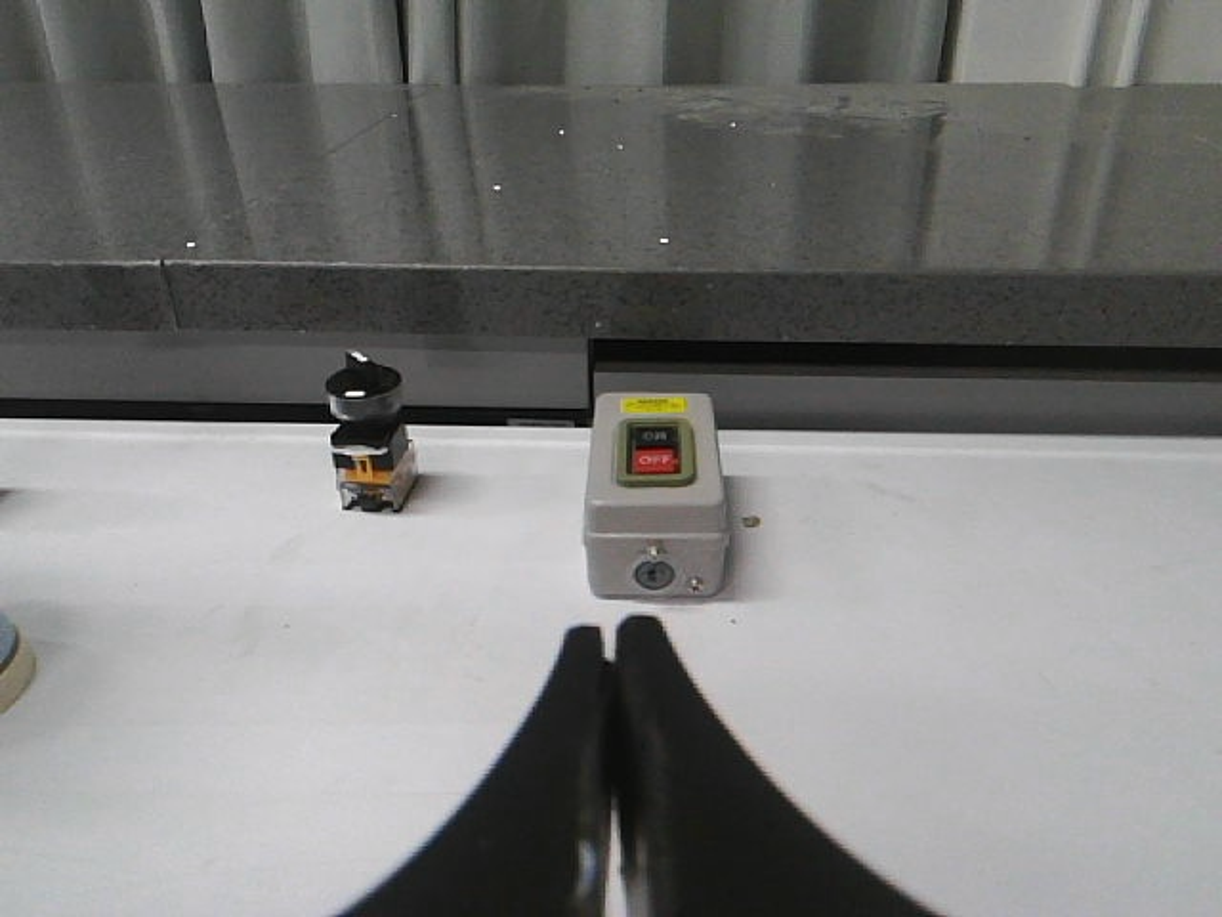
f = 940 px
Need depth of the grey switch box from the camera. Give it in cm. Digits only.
38.2
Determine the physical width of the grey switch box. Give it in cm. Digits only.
5.5
